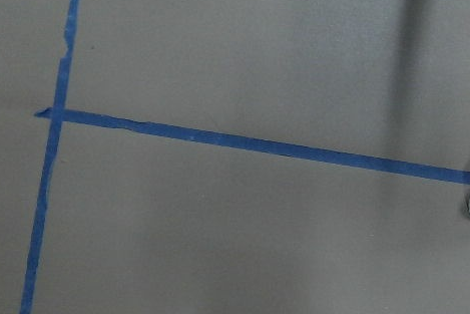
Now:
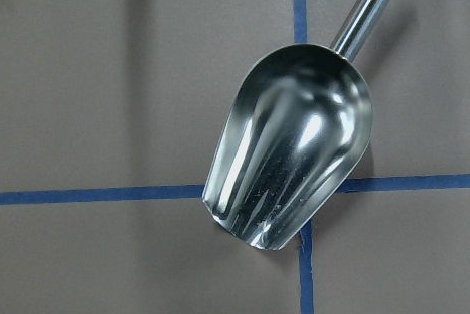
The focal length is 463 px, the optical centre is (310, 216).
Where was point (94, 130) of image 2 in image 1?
[355, 98]
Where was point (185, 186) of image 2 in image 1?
[434, 167]
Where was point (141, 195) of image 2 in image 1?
[391, 170]
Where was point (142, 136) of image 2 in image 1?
[402, 113]
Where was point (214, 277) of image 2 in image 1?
[450, 262]
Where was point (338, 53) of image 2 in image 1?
out of view
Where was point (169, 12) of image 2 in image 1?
out of view
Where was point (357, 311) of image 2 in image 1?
out of view
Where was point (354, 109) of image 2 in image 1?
out of view
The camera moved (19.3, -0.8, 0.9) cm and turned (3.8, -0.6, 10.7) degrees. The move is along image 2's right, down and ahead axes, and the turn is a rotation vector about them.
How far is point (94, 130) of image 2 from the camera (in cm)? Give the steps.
Match in image 1: (355, 98)
Lens distortion: small
Without the rotation = (355, 98) rotated by (-3.8, 0.6, -10.7) degrees = (340, 123)
Disparity in x = 340 - 94 = 246 px
Pixels from centre = 340 - 310 = 30 px
Depth = (focal length * move right - pixels from centre * move ahead) / disparity = (463 * 19.3 - 30 * 0.9) / 246 = (8935.9 - 27) / 246 = 8908.9 / 246 = 36.2 cm
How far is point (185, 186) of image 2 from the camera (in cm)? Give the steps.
Match in image 1: (434, 167)
Lens distortion: small
Without the rotation = (434, 167) rotated by (-3.8, 0.6, -10.7) degrees = (430, 175)
Disparity in x = 430 - 185 = 245 px
Pixels from centre = 430 - 310 = 120 px
Depth = (focal length * move right - pixels from centre * move ahead) / disparity = (463 * 19.3 - 120 * 0.9) / 245 = (8935.9 - 108) / 245 = 8827.9 / 245 = 36.0 cm
